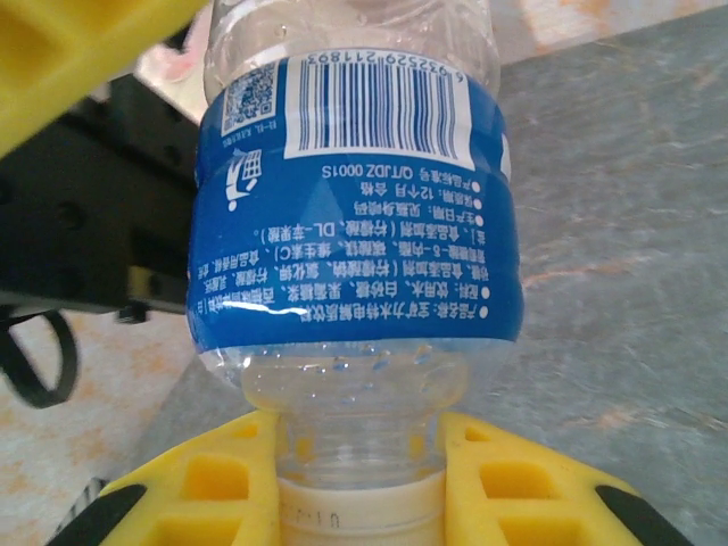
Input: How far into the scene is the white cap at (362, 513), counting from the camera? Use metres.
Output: 0.057 metres
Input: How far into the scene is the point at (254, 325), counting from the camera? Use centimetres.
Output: 6.9 centimetres
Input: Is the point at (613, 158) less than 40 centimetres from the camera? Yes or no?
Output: yes
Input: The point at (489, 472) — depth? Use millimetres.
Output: 68 millimetres
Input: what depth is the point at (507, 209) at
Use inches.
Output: 3.3 inches
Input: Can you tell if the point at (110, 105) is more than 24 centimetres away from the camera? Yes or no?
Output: no
